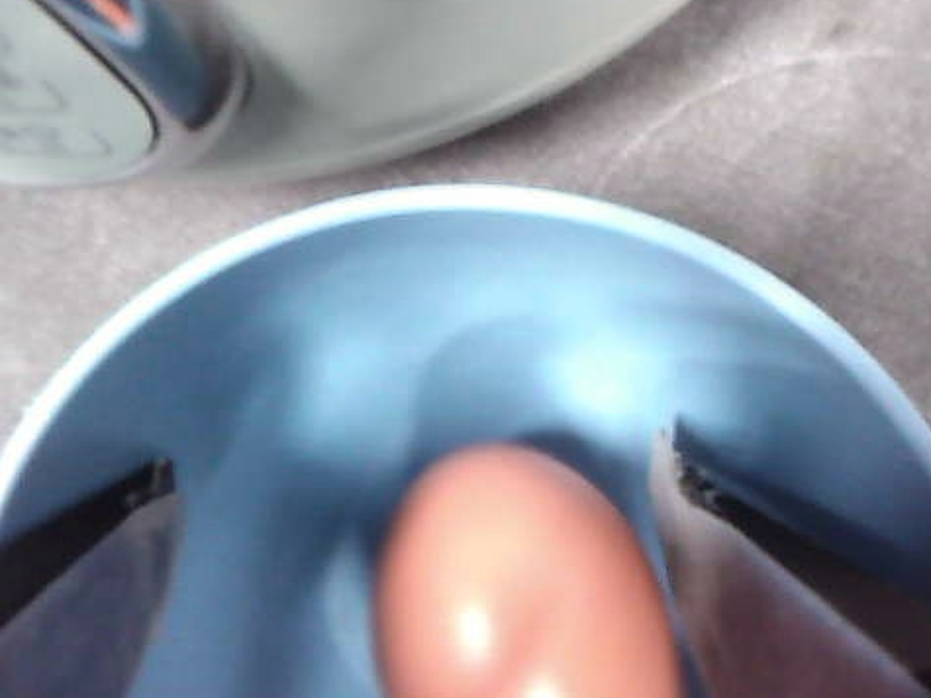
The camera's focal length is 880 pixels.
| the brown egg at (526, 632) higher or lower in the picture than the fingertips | Lower |
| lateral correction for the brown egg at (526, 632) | Right: 1.4 cm |
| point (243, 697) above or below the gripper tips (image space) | Below |
